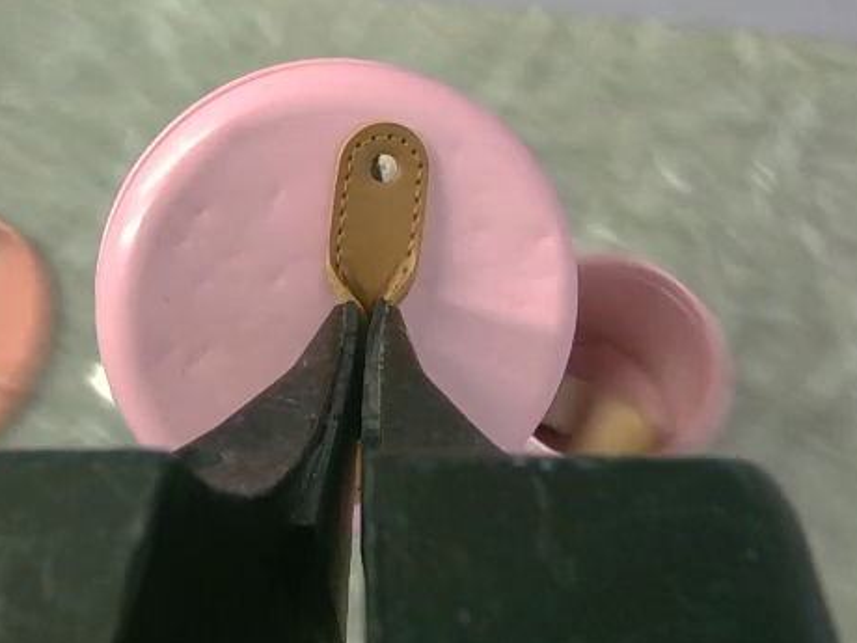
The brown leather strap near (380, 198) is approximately 18 mm in width.
